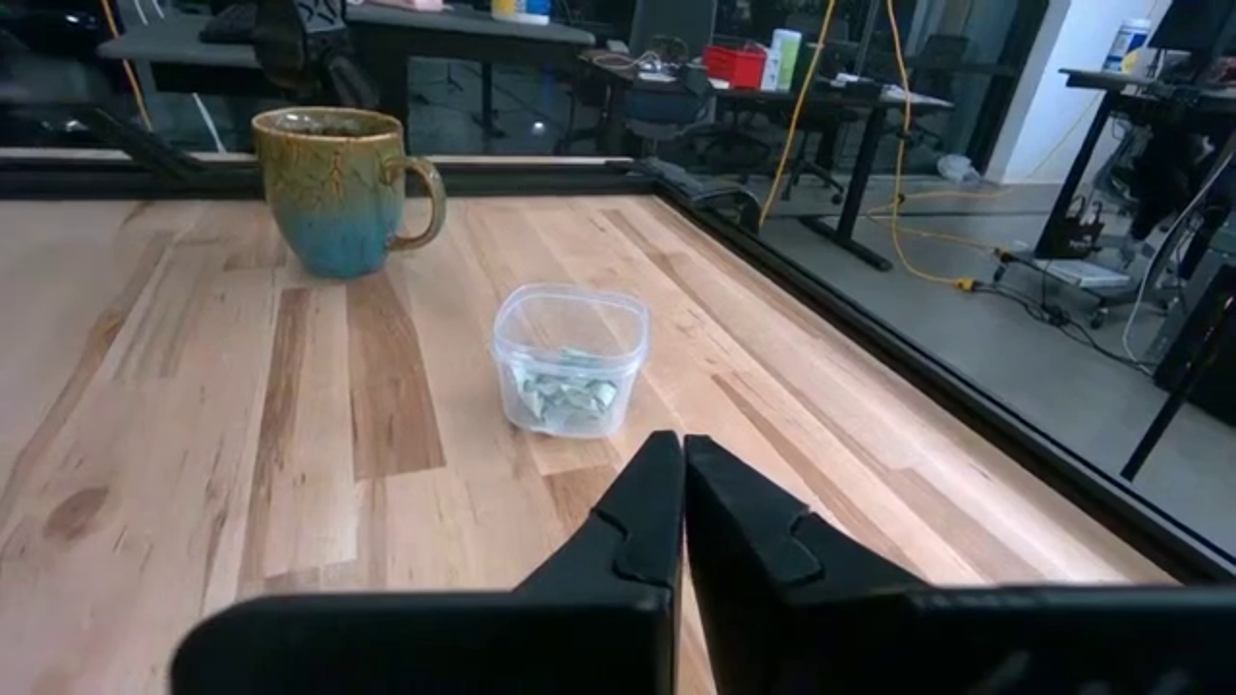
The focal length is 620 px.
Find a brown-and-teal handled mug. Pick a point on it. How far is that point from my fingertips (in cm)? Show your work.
Where the fingertips would meet: at (689, 457), depth ~ 10.9 cm
Brown-and-teal handled mug: at (333, 157), depth ~ 41.8 cm
Forward = object depth - fingertip depth = 41.8 - 10.9 = 30.9 cm
Right of the fingertips ~ -21.0 cm
Down from the fingertips ~ -14.9 cm
Straight-line distance = sqrt(forward**2 + right**2 + down**2) = sqrt(30.9**2 + (-21.0)**2 + (-14.9)**2) = 40.2 cm
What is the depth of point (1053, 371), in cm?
235.6
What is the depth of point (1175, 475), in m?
1.879
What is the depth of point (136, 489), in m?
0.281
